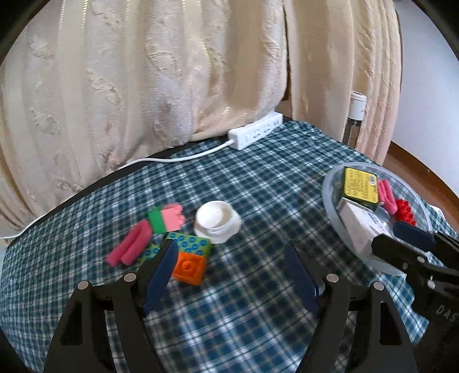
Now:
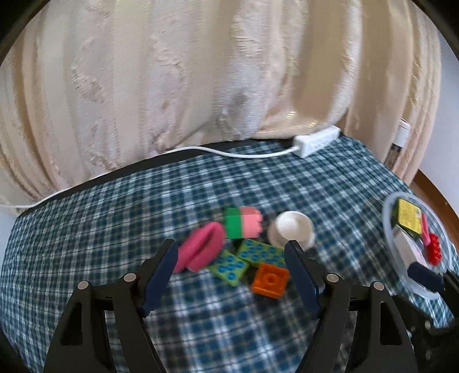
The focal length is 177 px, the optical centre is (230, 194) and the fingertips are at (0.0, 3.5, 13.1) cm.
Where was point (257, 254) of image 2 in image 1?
[178, 245]
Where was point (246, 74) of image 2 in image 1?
[165, 85]
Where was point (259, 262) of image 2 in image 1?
[180, 252]
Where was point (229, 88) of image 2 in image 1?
[154, 101]
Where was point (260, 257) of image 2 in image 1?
[181, 247]
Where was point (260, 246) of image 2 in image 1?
[182, 237]
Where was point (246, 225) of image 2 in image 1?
[167, 220]
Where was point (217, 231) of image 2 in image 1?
[143, 229]
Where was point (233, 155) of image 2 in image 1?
[173, 160]
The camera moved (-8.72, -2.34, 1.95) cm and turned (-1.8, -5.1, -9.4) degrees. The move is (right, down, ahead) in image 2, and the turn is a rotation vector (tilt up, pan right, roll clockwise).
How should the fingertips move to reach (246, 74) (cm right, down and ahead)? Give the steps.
Same point in image 1: (165, 85)
Lens distortion: too large to triangulate
Depth by eye: about 24.5 cm
Right of the camera: about 2.7 cm
Down from the camera: about -20.0 cm
Offset = (right, down, depth) - fingertips = (2.7, -20.0, 24.5) - (0.0, 3.5, 13.1) = (2.7, -23.5, 11.4) cm
Would the fingertips close on that exact spot? no
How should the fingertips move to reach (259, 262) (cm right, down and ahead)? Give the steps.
Same point in image 1: (180, 252)
Lens distortion: too large to triangulate
Depth by eye: about 19.0 cm
Right of the camera: about 3.4 cm
Down from the camera: about 7.8 cm
Offset = (right, down, depth) - fingertips = (3.4, 7.8, 19.0) - (0.0, 3.5, 13.1) = (3.4, 4.3, 5.9) cm
Would the fingertips close on that exact spot? no
